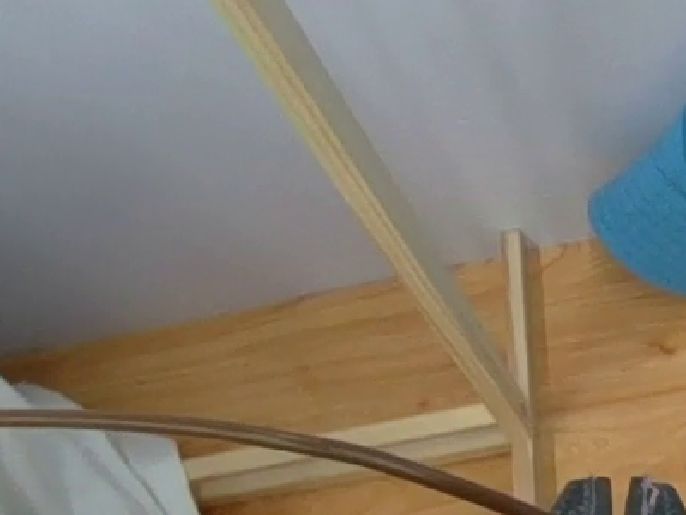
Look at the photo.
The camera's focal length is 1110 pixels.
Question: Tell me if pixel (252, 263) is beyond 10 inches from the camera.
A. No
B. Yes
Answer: B

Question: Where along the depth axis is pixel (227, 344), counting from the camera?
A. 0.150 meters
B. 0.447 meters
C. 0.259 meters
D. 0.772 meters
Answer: D

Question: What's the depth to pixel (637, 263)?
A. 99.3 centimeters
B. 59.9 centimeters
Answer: B

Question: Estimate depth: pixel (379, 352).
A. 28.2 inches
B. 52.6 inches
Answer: A

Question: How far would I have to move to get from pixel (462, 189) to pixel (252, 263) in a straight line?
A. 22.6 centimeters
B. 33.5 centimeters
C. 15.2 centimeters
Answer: C

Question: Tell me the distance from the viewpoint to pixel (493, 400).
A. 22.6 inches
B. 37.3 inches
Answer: A

